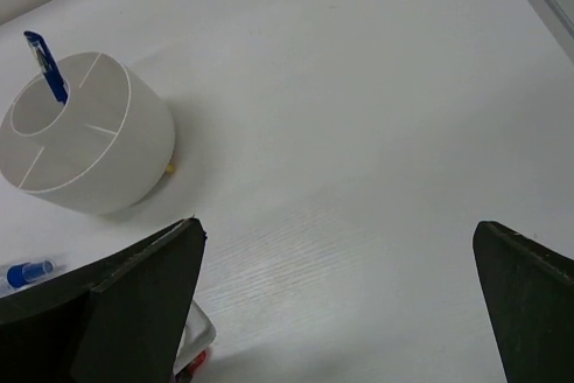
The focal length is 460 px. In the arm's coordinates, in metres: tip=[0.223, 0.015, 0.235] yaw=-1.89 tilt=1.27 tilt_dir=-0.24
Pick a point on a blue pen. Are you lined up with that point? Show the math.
Blue pen: pixel (37, 44)
Going straight down, the gripper lands at: (416, 307)
Error right in the image ≈ -0.285 m
Error up in the image ≈ 0.203 m
Image right, in the arm's axes = (cos(yaw), sin(yaw)) = (cos(-1.89), sin(-1.89)) = (-0.314, -0.949)
Image up, in the arm's axes = (-sin(yaw), cos(yaw)) = (0.949, -0.314)
Move = error right × image right + error up × image up = -0.285 × (-0.314, -0.949) + 0.203 × (0.949, -0.314) = (0.282, 0.207) m
New position = tip + move = (0.223, 0.015) + (0.282, 0.207) = (0.505, 0.222) m
Length of the move = √(0.282² + 0.207²) = 0.350 m
Lined up (within 0.02 m)? 0.350 ≥ 0.02, so no
